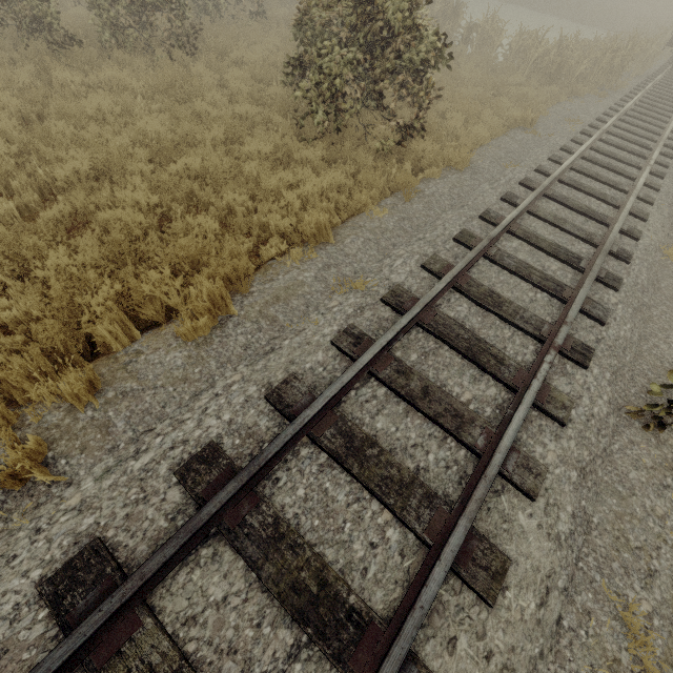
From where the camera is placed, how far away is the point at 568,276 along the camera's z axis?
5.41 metres

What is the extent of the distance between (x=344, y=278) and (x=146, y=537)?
3.43 meters

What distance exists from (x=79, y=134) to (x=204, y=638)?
299 inches

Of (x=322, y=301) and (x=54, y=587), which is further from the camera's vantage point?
(x=322, y=301)

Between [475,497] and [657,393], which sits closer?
[475,497]

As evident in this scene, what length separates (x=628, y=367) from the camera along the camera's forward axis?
14.8 feet

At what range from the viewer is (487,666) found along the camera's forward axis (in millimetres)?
2359

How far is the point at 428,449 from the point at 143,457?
257cm

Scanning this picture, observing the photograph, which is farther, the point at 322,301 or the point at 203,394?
the point at 322,301

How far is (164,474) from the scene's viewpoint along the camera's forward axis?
2.79m

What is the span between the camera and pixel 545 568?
2801 millimetres

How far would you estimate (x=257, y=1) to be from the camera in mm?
13273

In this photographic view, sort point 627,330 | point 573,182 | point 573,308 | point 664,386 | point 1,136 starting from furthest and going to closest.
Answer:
point 573,182
point 1,136
point 627,330
point 573,308
point 664,386

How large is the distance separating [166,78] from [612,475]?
11.3 metres

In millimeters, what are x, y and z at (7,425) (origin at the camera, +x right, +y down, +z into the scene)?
(-2968, 803, 3039)

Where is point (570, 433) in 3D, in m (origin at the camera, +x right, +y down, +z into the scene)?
(2.51, 1.04, 3.61)

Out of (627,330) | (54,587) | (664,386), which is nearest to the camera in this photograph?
(54,587)

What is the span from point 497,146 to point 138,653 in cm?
1121

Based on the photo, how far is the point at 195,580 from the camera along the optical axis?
2400mm

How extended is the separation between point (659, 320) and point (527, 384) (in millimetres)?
3376

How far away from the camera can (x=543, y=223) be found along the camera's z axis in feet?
20.8

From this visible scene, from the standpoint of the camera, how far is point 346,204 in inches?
247

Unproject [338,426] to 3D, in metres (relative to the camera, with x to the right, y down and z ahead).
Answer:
(0.02, 0.86, 3.21)
